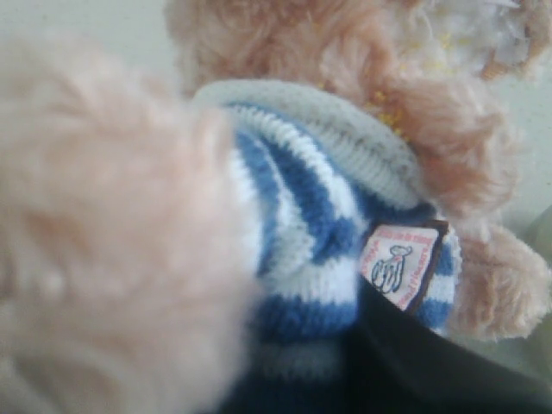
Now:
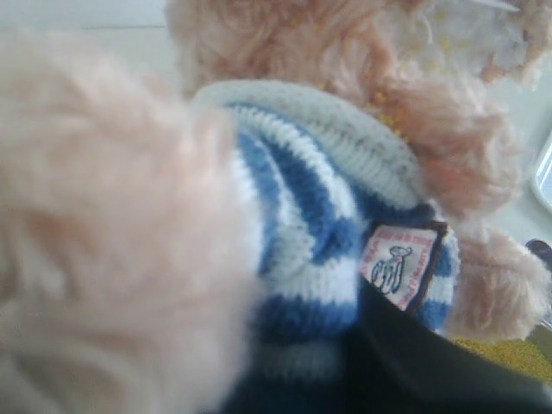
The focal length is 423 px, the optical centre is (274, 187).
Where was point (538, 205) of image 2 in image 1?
out of view
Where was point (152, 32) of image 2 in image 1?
out of view
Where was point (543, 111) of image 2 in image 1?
out of view
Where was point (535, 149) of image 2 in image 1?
out of view
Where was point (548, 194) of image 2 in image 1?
out of view
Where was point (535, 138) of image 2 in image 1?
out of view
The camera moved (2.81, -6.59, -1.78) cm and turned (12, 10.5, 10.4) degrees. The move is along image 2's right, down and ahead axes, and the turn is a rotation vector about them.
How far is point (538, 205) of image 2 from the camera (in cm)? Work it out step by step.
Match in image 1: out of view, so can't triangulate
Depth ≈ 42.6 cm
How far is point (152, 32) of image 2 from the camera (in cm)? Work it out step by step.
Match in image 1: out of view, so can't triangulate
Depth ≈ 41.3 cm
